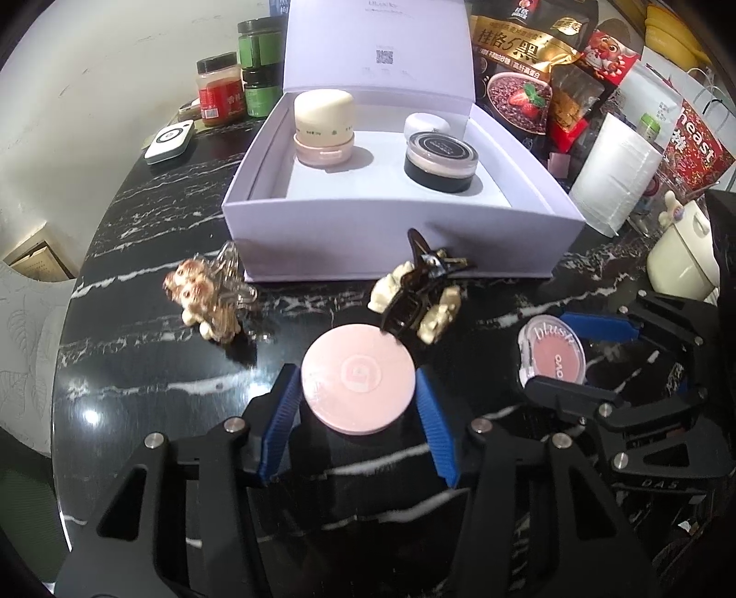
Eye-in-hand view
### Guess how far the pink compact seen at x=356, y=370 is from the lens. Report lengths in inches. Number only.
4.6

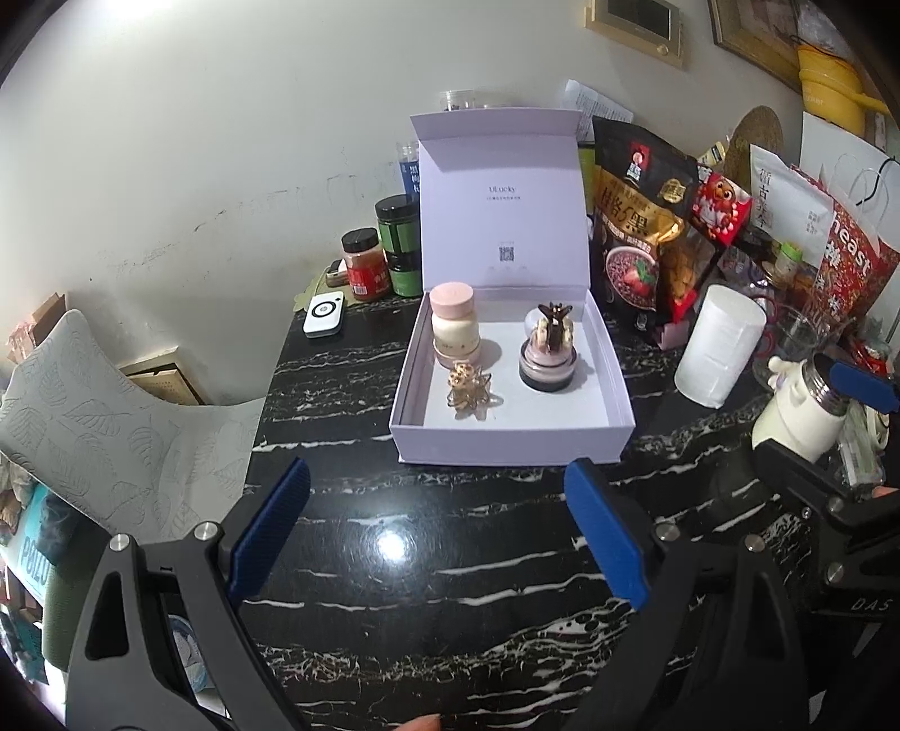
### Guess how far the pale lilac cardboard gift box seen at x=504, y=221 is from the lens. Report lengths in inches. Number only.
16.6

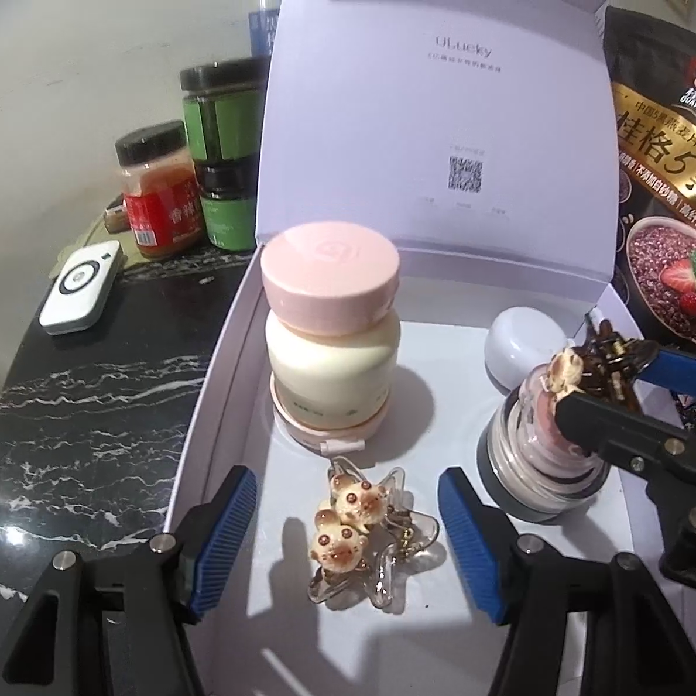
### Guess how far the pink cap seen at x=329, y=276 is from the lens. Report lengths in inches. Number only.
4.5

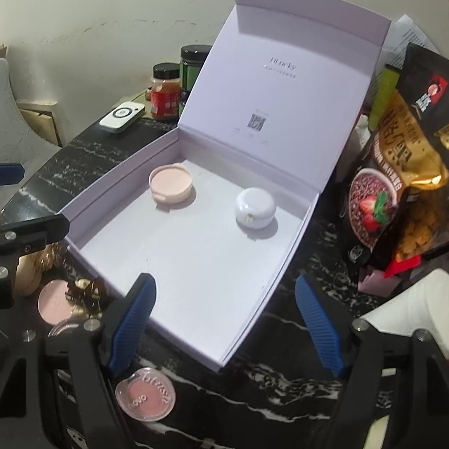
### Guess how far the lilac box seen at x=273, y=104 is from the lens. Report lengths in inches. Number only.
10.8

